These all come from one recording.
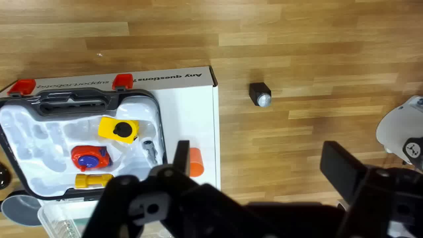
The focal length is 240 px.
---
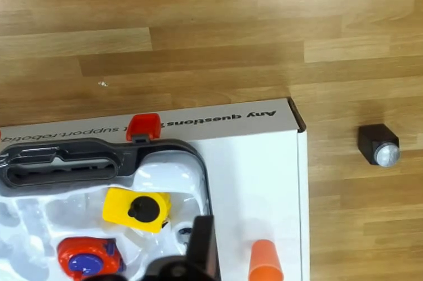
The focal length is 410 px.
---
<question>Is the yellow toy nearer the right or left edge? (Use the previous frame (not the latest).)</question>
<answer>left</answer>
